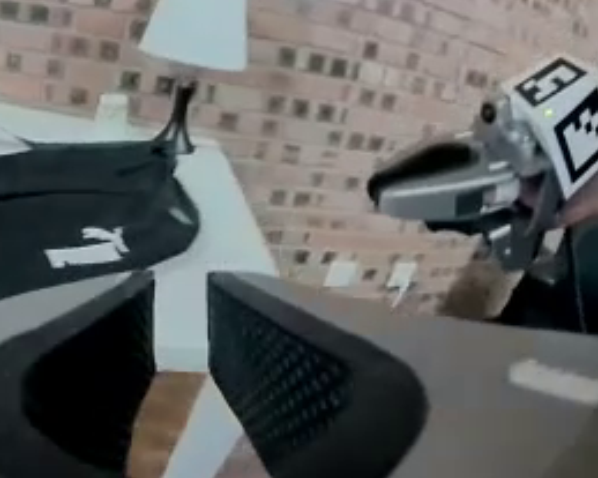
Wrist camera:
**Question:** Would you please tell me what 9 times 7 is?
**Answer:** It is 63.

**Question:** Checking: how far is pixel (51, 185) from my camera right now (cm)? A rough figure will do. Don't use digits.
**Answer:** Thirty-two centimetres

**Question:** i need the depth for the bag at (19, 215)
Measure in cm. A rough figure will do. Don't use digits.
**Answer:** Twenty-seven centimetres

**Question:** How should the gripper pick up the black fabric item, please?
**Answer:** Pinch a fold of the fabric gently but firmly, then lift it slowly so it doesn't slip or snag.

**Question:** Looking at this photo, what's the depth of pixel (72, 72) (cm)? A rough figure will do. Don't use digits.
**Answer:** Fifty-nine centimetres

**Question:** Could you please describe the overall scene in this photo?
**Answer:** Two dark, textured gripper fingers reach in from the bottom of the view, near a white surface with a black fabric item bearing a white logo. On the right is another gripper-like device with black-and-white square markers attached. A wall or surface patterned like brick, with scattered darker blocks, fills the background.

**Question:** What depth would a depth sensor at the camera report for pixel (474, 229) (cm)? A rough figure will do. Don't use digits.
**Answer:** Thirty-one centimetres

